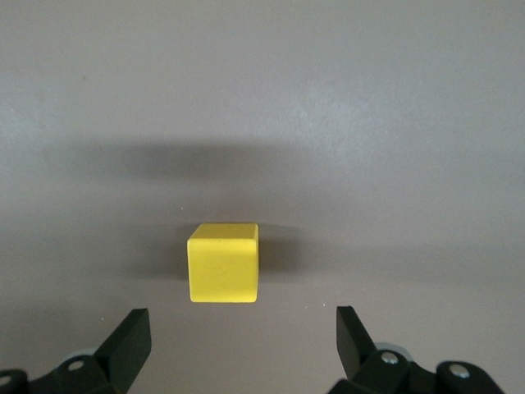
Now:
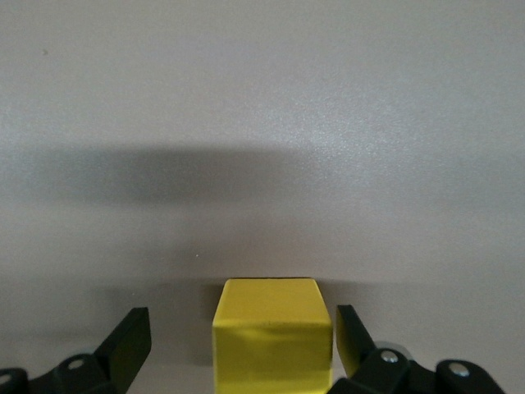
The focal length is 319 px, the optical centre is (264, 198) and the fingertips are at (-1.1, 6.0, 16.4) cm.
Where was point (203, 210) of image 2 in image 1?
[187, 181]
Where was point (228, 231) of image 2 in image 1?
[202, 194]
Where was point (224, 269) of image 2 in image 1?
[198, 217]
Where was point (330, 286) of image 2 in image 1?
[268, 228]
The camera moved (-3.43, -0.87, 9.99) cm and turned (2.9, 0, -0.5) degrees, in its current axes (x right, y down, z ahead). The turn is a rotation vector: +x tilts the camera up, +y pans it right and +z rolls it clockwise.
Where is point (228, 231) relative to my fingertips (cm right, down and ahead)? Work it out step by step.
Match in image 1: (202, 194)
Lens distortion: small
Without the rotation = (202, 194) rotated by (-2.9, 0, 0.5) degrees = (202, 210)
Disparity in x = 202 - 228 = -26 px
Pixels from centre = 202 - 264 = -62 px
Depth = (focal length · move right - pixels from centre · move ahead) / disparity = (319 · (-3.43) - (-62) · 9.99) / (-26) = (-1094.17 - (-619.38)) / (-26) = -474.79 / (-26) = 18.3 cm
Right of the camera = (x - centre x) · depth / focal length = (228 - 264) · 18.3 / 319 = -2.1 cm
Down from the camera = (y - centre y) · depth / focal length = (231 - 198) · 18.3 / 319 = 1.9 cm
From the fingertips = (right, down, depth) - fingertips = (-2.1, 1.9, 18.3) - (-1.1, 6.0, 16.4) = (-1.0, -4.1, 1.9) cm
Between the fingers? no
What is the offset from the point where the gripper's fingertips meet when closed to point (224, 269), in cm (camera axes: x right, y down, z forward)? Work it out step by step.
Match in image 1: (198, 217)
Lens distortion: small
Without the rotation = (198, 217) rotated by (-2.9, 0, 0.5) degrees = (197, 233)
Disparity in y = 233 - 269 = -36 px
Pixels from centre = 233 - 198 = 35 px
Depth = (focal length · move down - pixels from centre · move ahead) / disparity = (319 · (-0.87) - 35 · 9.99) / (-36) = (-277.53 - 349.65) / (-36) = -627.18 / (-36) = 17.4 cm
Right of the camera = (x - centre x) · depth / focal length = (224 - 264) · 17.4 / 319 = -2.2 cm
Down from the camera = (y - centre y) · depth / focal length = (269 - 198) · 17.4 / 319 = 3.9 cm
From the fingertips = (right, down, depth) - fingertips = (-2.2, 3.9, 17.4) - (-1.1, 6.0, 16.4) = (-1.1, -2.1, 1.0) cm
Between the fingers? no
